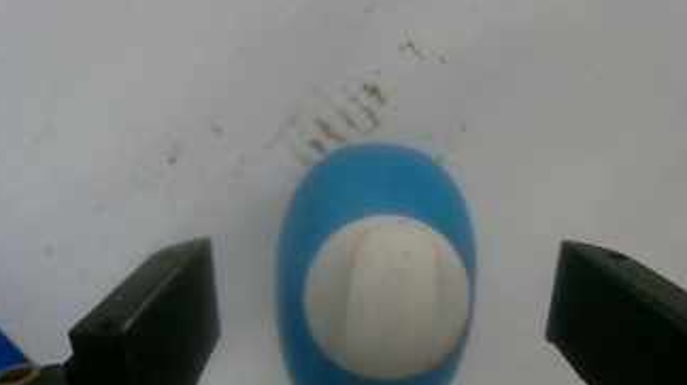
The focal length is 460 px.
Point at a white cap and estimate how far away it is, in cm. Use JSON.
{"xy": [386, 288], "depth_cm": 7.9}
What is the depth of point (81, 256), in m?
0.28
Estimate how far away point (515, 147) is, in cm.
27.2
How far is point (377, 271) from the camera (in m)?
0.08
